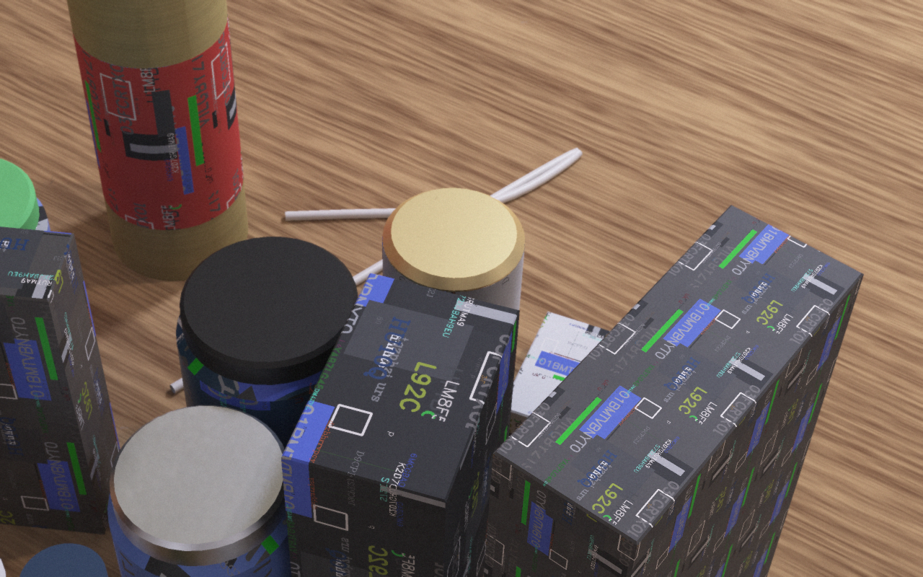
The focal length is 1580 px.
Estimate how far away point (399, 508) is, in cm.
59.7
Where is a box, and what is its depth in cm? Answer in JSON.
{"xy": [402, 437], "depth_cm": 60.4}
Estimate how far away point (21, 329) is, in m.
0.648
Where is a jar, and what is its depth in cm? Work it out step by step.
Pixel: (200, 498)
Endpoints: (110, 491), (283, 491)
Size in the image = 283 − 110 = 173 px
True size ≈ 7.0 cm
Depth = focal length × true size ÷ size in the image = 1580 × 7.0 ÷ 173 = 63.9 cm
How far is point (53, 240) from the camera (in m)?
0.655
